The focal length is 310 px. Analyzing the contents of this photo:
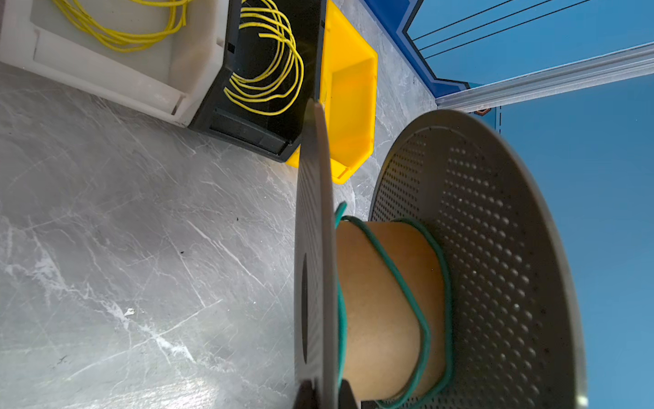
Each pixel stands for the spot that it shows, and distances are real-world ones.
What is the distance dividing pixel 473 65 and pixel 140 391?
34.93 inches

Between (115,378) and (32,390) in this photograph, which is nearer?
(32,390)

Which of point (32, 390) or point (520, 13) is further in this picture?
point (520, 13)

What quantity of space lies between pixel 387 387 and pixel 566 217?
78.0cm

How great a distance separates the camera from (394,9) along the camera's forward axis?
2.113 feet

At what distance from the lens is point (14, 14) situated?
0.18m

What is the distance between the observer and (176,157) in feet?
1.00

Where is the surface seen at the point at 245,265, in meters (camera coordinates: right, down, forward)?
(-0.098, 0.068, 0.360)

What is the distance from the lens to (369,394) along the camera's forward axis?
0.446 ft

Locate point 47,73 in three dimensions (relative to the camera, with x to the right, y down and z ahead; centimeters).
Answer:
(-18.7, -8.1, 20.8)

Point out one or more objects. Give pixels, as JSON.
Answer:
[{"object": "teal cable", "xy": [425, 348]}]

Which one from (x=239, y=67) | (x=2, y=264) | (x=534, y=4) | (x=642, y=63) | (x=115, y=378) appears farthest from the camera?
(x=642, y=63)

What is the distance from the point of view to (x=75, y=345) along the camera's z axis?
234mm

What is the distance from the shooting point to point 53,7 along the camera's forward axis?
0.23m

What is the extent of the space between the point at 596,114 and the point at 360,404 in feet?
2.66

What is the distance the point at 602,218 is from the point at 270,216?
2.395ft

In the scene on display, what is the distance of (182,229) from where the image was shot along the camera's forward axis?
0.30 meters

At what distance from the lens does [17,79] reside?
0.22m
